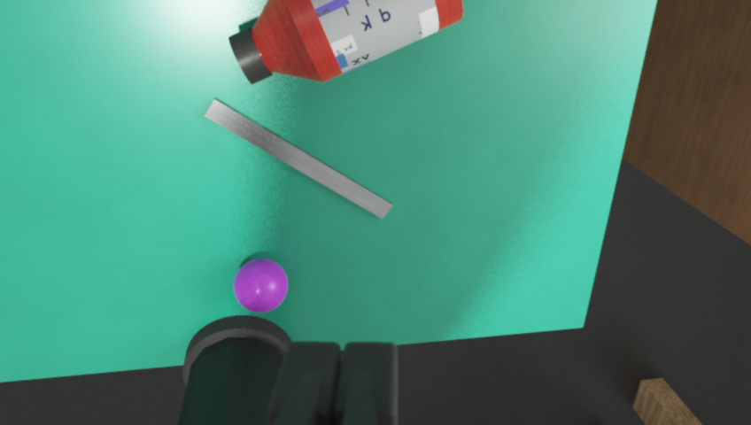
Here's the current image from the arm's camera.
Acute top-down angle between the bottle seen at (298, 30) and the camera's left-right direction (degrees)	22
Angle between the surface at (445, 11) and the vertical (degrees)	56
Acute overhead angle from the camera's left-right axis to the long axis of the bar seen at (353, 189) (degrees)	36
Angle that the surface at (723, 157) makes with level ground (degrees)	90
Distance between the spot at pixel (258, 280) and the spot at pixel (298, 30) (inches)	7.1
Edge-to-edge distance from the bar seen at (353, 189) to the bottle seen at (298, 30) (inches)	1.4
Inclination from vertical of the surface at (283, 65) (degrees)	46
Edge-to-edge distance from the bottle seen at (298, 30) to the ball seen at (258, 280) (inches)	5.3
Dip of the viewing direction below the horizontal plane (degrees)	62
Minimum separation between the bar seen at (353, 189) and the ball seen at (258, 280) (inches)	2.7
